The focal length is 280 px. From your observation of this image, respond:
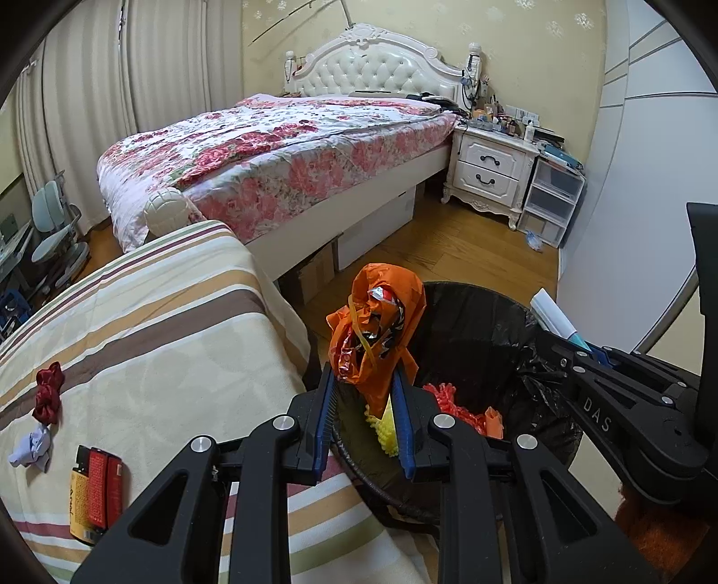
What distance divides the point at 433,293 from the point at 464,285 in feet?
0.135

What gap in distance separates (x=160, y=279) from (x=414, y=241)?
1.299 metres

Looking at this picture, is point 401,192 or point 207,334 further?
point 401,192

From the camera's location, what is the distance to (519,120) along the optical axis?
137.1 cm

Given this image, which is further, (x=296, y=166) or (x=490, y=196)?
(x=490, y=196)

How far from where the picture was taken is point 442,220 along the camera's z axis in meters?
1.571

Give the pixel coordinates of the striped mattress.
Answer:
(148, 324)

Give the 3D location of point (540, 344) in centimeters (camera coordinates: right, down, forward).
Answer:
(12.1, 2.8, 15.7)

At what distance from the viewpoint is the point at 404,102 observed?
124.8cm

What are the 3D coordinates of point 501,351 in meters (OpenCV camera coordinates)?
(0.172, 0.061, 0.309)

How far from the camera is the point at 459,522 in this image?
41 millimetres

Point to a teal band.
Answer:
(578, 341)

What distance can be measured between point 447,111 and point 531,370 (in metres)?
1.669

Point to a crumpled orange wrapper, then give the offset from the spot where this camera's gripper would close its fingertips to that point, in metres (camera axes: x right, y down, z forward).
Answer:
[377, 333], offset (0.006, -0.023, -0.028)

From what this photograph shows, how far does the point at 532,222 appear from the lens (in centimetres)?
146.5

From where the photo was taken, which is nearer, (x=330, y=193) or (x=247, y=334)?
(x=247, y=334)

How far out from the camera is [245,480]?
5.3cm

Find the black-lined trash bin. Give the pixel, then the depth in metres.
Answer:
(471,315), 0.328 metres

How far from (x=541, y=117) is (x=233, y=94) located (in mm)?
2971

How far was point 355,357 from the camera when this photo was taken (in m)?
0.105

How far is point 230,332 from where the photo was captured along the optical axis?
0.186 meters
